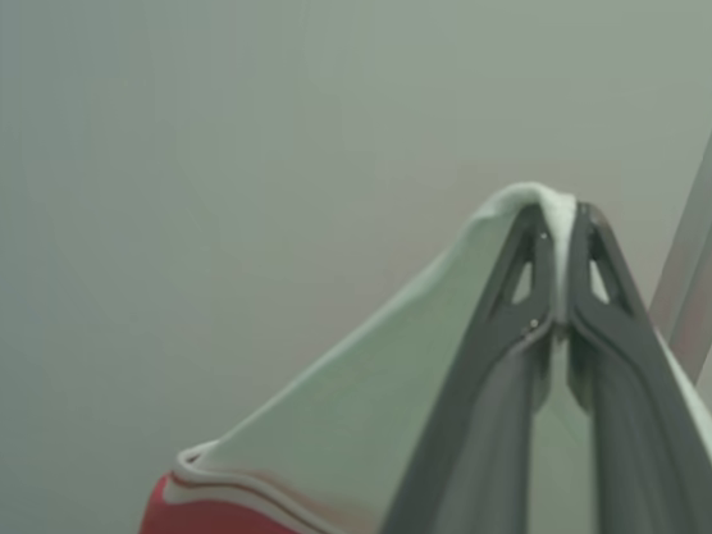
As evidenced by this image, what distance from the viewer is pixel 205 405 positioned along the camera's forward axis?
0.529 meters

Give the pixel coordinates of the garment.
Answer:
[282, 530]

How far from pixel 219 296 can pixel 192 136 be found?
11.7 centimetres

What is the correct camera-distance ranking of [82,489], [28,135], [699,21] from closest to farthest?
[699,21]
[28,135]
[82,489]

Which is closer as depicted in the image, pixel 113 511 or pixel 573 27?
pixel 573 27

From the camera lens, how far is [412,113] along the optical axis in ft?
1.466

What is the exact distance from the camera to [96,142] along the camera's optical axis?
0.472 meters

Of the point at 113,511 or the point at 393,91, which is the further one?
the point at 113,511

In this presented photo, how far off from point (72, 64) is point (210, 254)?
0.499 feet

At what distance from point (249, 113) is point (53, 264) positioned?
0.172 metres

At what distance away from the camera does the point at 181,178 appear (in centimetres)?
47.5

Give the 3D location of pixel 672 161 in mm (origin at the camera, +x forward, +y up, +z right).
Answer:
(442, 80, 243)

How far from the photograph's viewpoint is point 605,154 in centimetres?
44.4

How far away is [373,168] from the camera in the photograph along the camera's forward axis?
0.462m

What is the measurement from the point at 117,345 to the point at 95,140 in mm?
149

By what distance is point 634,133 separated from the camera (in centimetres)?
43.7

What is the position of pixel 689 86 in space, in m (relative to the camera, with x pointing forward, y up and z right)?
(0.422, 0.137, 0.250)

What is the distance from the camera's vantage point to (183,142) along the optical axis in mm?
467
